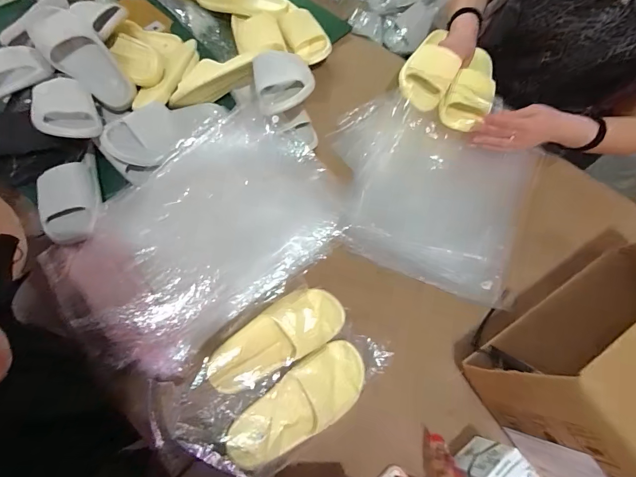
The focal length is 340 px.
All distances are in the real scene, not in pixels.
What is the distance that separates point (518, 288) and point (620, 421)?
0.985 ft

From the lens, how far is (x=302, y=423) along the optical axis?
50.9 centimetres

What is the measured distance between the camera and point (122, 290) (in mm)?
539

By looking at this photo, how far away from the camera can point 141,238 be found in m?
0.579

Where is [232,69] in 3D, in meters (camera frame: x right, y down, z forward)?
(-0.173, -0.339, 0.672)

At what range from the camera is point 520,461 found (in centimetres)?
46.2

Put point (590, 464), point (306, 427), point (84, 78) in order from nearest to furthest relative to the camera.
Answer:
point (590, 464) < point (306, 427) < point (84, 78)

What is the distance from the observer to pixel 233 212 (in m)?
0.594

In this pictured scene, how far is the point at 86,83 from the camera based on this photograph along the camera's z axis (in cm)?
65.2

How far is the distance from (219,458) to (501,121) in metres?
0.738

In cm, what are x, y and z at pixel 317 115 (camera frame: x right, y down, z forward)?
(-0.6, -31.3, 87.2)

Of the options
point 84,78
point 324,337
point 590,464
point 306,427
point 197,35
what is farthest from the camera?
point 197,35

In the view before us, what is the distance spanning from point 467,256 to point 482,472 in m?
0.335

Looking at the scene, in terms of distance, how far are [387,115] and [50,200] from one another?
2.254 ft

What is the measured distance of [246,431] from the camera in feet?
1.438

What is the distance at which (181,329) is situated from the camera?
1.661ft

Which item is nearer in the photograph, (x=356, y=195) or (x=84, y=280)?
(x=84, y=280)

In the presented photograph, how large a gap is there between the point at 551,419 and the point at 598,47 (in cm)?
67.9

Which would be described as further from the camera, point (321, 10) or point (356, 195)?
point (321, 10)

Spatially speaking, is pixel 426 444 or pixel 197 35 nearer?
pixel 426 444

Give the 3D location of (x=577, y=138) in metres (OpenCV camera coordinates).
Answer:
(0.494, -0.192, 0.702)

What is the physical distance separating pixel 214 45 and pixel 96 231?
0.550 m

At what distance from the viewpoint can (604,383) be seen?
37.6cm
